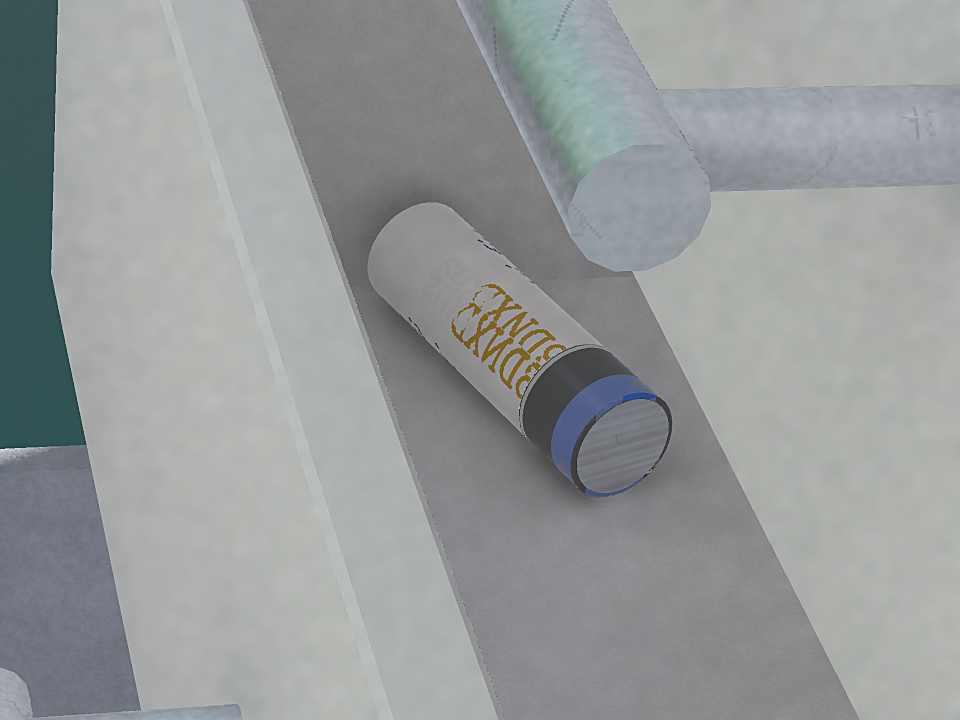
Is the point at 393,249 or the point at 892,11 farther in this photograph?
the point at 393,249

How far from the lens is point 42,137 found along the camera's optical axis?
3.123ft

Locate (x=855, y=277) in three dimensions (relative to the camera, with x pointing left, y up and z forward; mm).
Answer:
(-33, 7, 261)

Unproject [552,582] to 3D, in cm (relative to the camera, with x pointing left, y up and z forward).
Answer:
(-1.2, -3.7, 49.5)

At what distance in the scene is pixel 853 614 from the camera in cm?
26.5

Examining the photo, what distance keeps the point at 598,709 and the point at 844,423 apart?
21.0 centimetres

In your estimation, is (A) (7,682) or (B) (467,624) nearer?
(B) (467,624)

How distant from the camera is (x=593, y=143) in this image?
21.9cm

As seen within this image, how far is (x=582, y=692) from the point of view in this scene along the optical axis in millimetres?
472

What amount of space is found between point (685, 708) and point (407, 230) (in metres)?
0.120

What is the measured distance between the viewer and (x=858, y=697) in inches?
10.40

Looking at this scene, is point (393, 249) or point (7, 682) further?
point (393, 249)

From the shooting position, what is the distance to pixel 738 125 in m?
0.227

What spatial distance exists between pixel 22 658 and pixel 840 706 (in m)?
0.193

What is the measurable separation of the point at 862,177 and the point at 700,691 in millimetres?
253

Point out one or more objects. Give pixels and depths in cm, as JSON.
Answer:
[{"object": "battery", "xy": [520, 350], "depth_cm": 52.1}]

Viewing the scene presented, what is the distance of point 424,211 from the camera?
552mm

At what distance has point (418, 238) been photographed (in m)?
0.547
